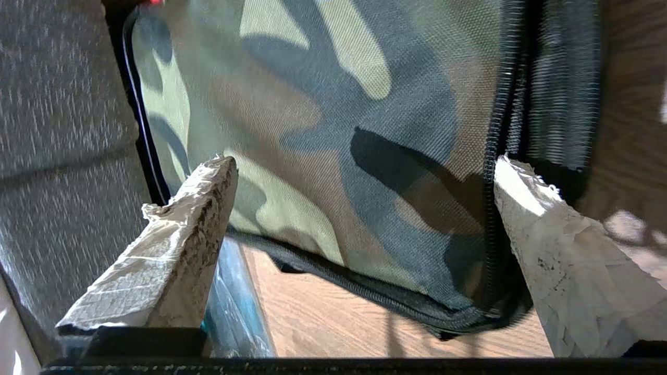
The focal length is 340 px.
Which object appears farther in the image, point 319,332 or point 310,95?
point 319,332

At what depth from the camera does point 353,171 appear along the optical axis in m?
0.178

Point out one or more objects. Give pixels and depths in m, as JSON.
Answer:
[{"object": "camouflage bag", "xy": [323, 135], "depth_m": 0.182}]

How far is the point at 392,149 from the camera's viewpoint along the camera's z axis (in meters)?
0.160

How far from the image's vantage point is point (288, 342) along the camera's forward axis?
628mm

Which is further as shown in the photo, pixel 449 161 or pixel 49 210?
pixel 49 210

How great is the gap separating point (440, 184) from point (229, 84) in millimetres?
143

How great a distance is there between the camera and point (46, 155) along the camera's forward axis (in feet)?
1.536

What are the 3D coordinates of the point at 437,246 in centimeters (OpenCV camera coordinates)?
(5.0, 2.6, 16.2)

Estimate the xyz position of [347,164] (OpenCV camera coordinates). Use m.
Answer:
(0.007, -0.014, 0.179)

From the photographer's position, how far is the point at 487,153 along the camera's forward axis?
0.441ft

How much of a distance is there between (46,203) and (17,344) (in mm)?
206

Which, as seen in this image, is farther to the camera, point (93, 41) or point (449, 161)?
point (93, 41)

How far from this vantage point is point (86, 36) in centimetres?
48.5

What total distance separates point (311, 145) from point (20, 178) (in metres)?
0.515

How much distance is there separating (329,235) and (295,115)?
0.239ft

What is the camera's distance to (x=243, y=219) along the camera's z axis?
248 mm

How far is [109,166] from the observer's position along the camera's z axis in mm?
550
